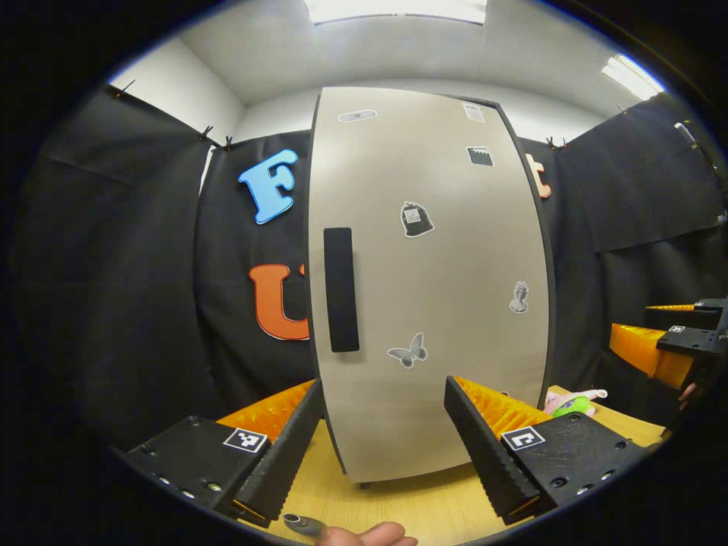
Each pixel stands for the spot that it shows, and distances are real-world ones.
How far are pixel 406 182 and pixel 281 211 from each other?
65.1 centimetres

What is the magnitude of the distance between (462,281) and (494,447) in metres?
0.26

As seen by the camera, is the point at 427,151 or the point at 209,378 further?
the point at 209,378

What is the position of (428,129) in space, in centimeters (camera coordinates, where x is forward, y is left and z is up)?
(31.7, -9.8, 26.5)

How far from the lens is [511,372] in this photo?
0.950ft

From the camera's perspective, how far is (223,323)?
0.76 meters

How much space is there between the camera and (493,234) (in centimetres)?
30.5

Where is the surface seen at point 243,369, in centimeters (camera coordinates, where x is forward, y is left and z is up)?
(73.6, 44.7, -39.0)

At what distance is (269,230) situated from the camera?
0.82m

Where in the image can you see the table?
(406,508)

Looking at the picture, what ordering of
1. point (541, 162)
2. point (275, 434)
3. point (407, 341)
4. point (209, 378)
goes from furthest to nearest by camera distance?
1. point (541, 162)
2. point (209, 378)
3. point (407, 341)
4. point (275, 434)

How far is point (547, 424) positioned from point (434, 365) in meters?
0.24

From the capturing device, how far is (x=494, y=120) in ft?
1.05

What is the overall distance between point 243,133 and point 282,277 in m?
0.90

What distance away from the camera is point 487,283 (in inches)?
11.82

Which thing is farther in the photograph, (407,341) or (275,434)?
(407,341)

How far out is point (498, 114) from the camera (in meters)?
0.32

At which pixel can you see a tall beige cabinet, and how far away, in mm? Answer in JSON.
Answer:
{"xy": [437, 288], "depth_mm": 299}

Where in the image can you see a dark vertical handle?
[340, 290]

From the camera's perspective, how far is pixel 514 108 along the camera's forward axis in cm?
93.4
